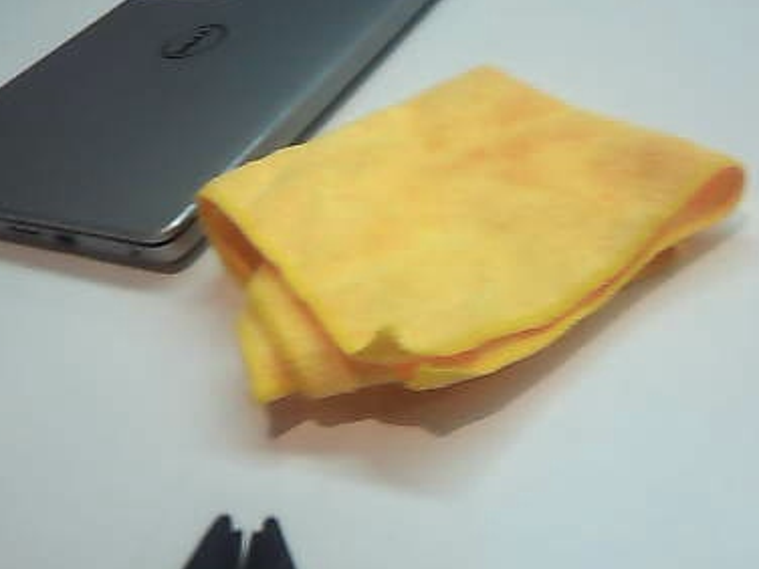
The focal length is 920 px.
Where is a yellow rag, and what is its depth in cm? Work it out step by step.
Location: (418, 247)
Edge pixels: (239, 322), (676, 139)
Apparent span = √((676 − 239)² + (322 − 139)²) = 474 px
True span ≈ 16.4 cm
Depth = focal length × true span ÷ apparent span = 920 × 16.4 ÷ 474 = 31.8 cm
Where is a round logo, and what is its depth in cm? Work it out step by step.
Location: (186, 45)
Edge pixels: (162, 55), (225, 28)
Apparent span = √((225 − 162)² + (55 − 28)²) = 69 px
True span ≈ 4.0 cm
Depth = focal length × true span ÷ apparent span = 920 × 4.0 ÷ 69 = 53.3 cm
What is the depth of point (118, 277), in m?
0.393
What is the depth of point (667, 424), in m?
0.256
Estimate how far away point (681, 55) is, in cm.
41.2
